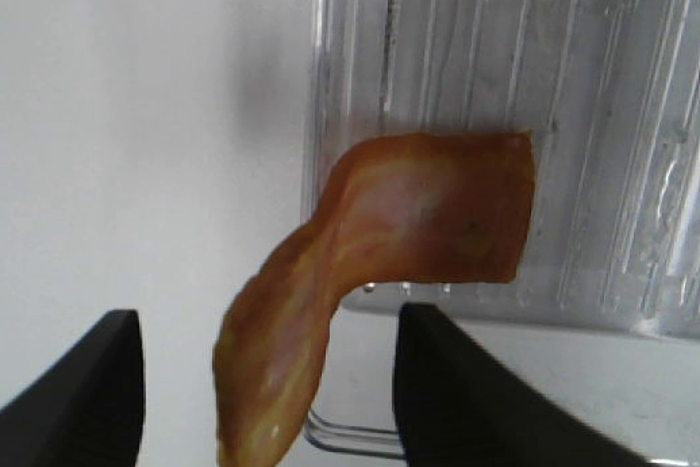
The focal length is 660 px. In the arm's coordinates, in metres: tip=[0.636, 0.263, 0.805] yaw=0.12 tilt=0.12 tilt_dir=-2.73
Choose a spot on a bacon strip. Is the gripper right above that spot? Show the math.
Bacon strip: pixel (416, 207)
Going straight down, the gripper lands at: (264, 354)
Gap right in the image ≈ 0.034 m
Gap up in the image ≈ 0.000 m
Image right, in the arm's axes = (cos(yaw), sin(yaw)) = (cos(0.12), sin(0.12)) = (0.993, 0.120)
Image up, in the arm's axes = (-sin(yaw), cos(yaw)) = (-0.120, 0.993)
Move = gap right × image right + gap up × image up = 0.034 × (0.993, 0.120) + 0.000 × (-0.120, 0.993) = (0.034, 0.004) m
Goal = tip + move = (0.636, 0.263) + (0.034, 0.004) = (0.670, 0.267) m
Distance to move = √(0.034² + 0.004²) = 0.034 m
Lined up (within 0.02 m)? 0.034 ≥ 0.02, so no
